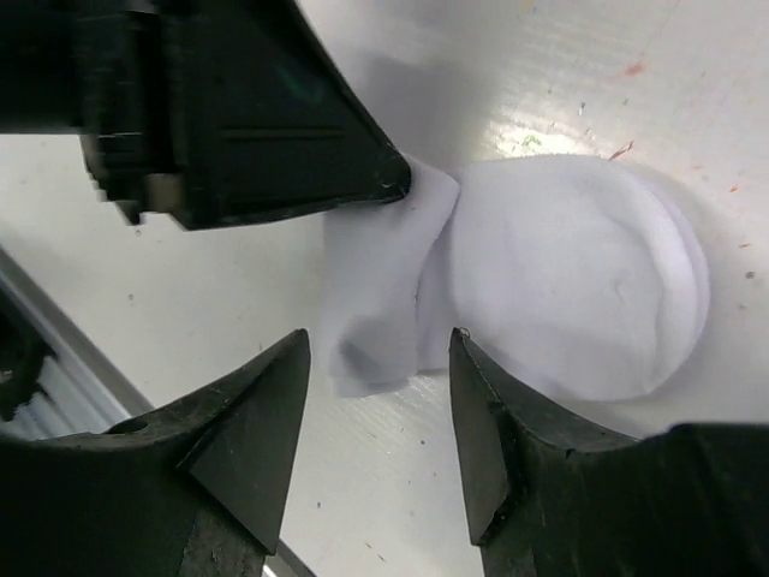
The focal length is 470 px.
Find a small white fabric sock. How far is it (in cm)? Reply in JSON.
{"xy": [567, 261], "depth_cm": 16.6}
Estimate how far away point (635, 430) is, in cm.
15.8
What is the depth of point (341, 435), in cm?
21.3
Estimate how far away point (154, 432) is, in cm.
7.3
